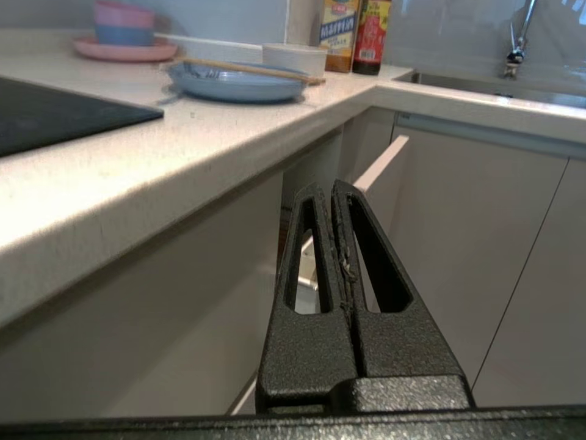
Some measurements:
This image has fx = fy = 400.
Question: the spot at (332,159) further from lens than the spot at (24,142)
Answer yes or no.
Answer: Yes.

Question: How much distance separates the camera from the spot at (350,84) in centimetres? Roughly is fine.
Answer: 74

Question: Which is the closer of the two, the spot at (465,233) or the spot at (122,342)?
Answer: spot at (122,342)

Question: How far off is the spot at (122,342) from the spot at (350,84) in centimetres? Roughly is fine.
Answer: 60

